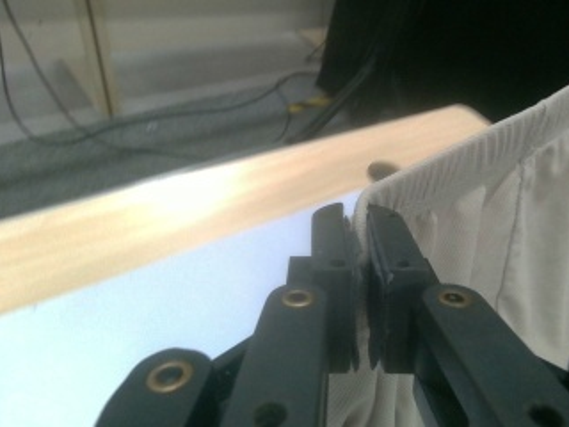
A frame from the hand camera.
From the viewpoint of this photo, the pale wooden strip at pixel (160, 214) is 352 mm away.
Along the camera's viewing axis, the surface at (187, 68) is 1602 mm out.
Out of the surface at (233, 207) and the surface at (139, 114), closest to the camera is the surface at (233, 207).
